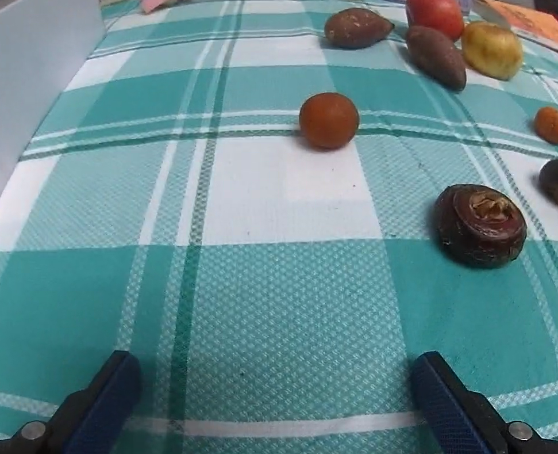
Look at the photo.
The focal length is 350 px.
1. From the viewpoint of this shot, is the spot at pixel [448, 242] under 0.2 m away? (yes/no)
yes
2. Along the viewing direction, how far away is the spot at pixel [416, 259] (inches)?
5.5 in
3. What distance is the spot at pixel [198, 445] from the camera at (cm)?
9.3 cm
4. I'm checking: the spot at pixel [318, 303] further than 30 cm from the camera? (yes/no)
no
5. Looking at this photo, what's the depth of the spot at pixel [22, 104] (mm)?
199 mm
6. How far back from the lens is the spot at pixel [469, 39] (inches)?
10.8 in
